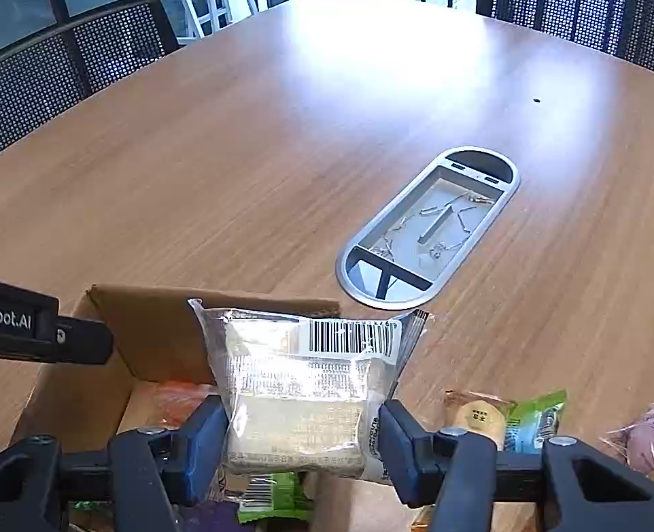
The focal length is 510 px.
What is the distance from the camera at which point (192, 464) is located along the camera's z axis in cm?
9.4

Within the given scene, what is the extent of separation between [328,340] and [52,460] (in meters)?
0.088

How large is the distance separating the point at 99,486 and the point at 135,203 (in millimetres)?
464

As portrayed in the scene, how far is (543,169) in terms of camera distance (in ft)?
1.665

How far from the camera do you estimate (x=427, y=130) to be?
1.860ft

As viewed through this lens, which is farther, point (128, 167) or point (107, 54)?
point (107, 54)

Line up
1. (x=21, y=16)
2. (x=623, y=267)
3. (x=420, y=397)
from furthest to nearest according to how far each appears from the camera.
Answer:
(x=21, y=16)
(x=623, y=267)
(x=420, y=397)

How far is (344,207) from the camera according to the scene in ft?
1.564

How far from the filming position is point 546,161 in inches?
20.33

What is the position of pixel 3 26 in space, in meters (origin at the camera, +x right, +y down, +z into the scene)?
(-1.250, -0.962, 1.536)

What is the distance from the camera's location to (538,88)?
0.642 meters

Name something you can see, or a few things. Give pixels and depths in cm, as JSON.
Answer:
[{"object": "wooden table", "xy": [222, 164], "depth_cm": 54.2}, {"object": "open cardboard box", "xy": [154, 341], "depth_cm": 30.2}, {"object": "pale cake", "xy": [300, 395], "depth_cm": 13.8}]

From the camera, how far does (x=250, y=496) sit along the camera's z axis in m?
0.249

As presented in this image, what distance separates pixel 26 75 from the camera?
740 mm

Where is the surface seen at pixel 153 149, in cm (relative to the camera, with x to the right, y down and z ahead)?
(-20.7, -14.2, 57.8)

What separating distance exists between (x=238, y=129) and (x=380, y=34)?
36.6 centimetres

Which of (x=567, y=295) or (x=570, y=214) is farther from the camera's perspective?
(x=570, y=214)

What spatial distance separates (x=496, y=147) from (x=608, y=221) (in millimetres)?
153
